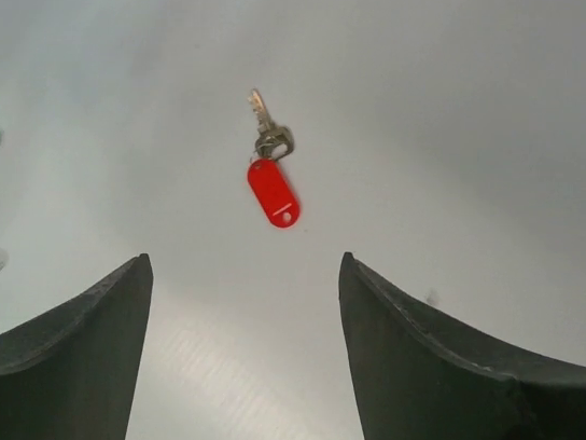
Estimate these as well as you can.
Please compute the straight-line distance between pixel [276, 324] and the red key at [271, 192]. Use cm. Digits only. 8.6
Determine whether pixel [108, 33] is located at a distance greater than 50 cm from the camera. No
Along the viewing direction, how far away is the red key at [271, 192] (cm)? Digits only. 30.6
From pixel [529, 208], how far is pixel [108, 33] (cm)? Digits only. 32.6
At what distance from the camera does pixel [172, 437] appear (cm)? Digits only. 31.4
Checking: how far is pixel [462, 296] from my camera right now (cm)? Digits only. 27.6
